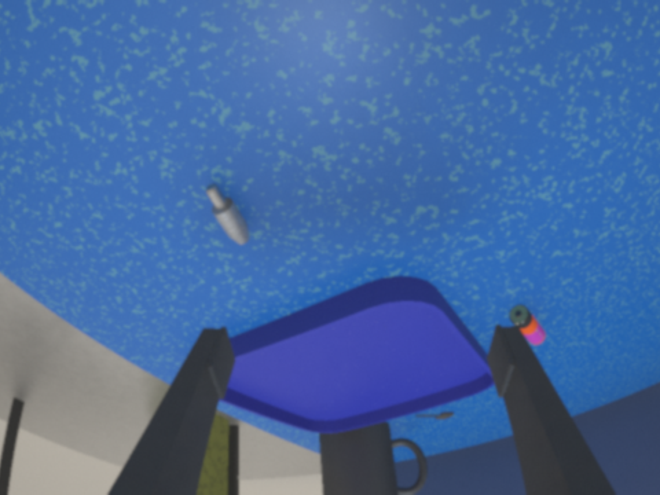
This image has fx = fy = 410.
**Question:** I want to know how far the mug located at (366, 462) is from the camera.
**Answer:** 0.389 m

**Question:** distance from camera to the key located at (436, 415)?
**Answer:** 0.432 m

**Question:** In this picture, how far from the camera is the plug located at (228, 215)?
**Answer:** 0.165 m

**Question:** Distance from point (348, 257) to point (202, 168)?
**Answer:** 0.086 m

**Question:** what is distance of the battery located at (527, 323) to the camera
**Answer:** 0.248 m

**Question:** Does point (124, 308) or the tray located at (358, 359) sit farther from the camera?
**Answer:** the tray located at (358, 359)

